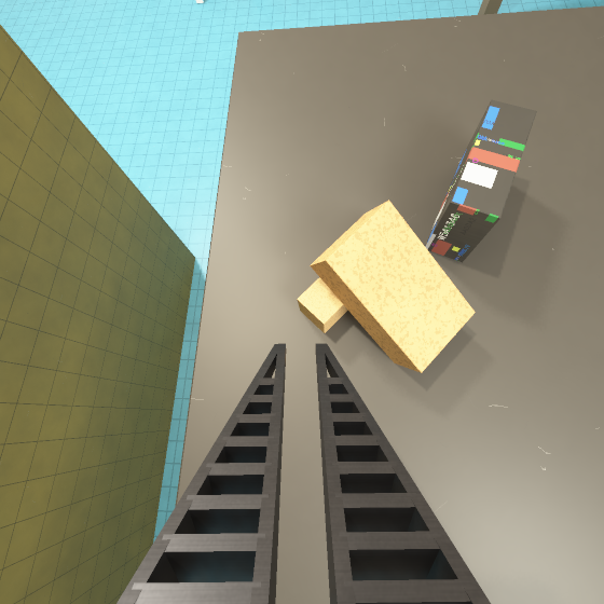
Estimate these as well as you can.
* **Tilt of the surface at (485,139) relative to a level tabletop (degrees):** 0
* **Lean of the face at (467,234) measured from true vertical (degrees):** 0
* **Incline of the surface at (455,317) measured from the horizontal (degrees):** 28
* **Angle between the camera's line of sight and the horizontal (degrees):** 70
